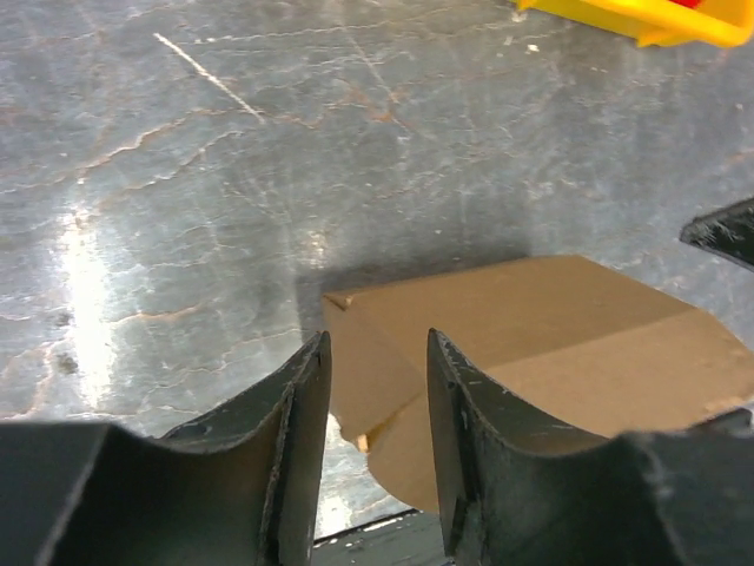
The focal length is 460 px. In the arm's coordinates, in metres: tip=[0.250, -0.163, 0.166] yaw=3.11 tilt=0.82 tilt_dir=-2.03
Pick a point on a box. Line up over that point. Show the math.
Box: at (610, 354)
Where the gripper would land: (276, 284)
Error right in the picture ≈ 0.127 m
Error up in the picture ≈ -0.024 m
Picture right, in the arm's axes = (cos(yaw), sin(yaw)) = (cos(3.11), sin(3.11)) = (-1.000, 0.032)
Picture up, in the arm's axes = (-sin(yaw), cos(yaw)) = (-0.032, -1.000)
Move = error right × picture right + error up × picture up = 0.127 × (-1.000, 0.032) + (-0.024) × (-0.032, -1.000) = (-0.126, 0.028) m
Target = tip + move = (0.250, -0.163) + (-0.126, 0.028) = (0.124, -0.135) m
Length of the move = √((-0.126)² + 0.028²) = 0.129 m
Lined up already (within 0.02 m)? 0.129 ≥ 0.02, so no
